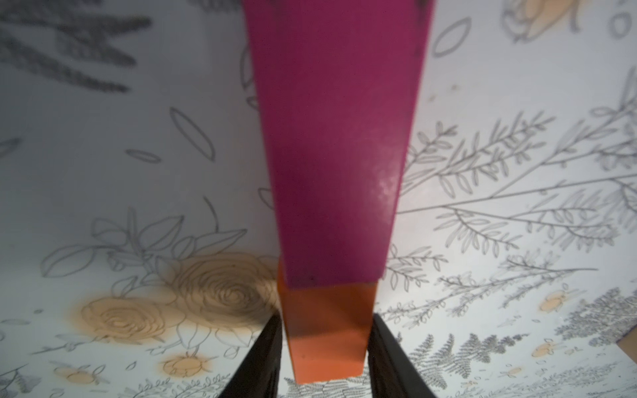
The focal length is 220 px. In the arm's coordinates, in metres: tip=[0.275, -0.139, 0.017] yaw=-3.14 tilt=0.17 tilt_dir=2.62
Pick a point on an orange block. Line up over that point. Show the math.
Orange block: pixel (326, 314)
Going straight down, the gripper lands at: (322, 323)
Offset right in the picture ≈ -0.001 m
Offset up in the picture ≈ 0.026 m
Picture right, in the arm's axes = (cos(yaw), sin(yaw)) = (cos(-3.14), sin(-3.14)) = (-1.000, -0.002)
Picture up, in the arm's axes = (-sin(yaw), cos(yaw)) = (0.002, -1.000)
Move = offset right × picture right + offset up × picture up = -0.001 × (-1.000, -0.002) + 0.026 × (0.002, -1.000) = (0.001, -0.026) m
Target = tip + move = (0.275, -0.139) + (0.001, -0.026) = (0.276, -0.165) m
Length of the move = √(0.001² + (-0.026)²) = 0.026 m
Lined up before moving (within 0.02 m)? 0.026 ≥ 0.02, so no
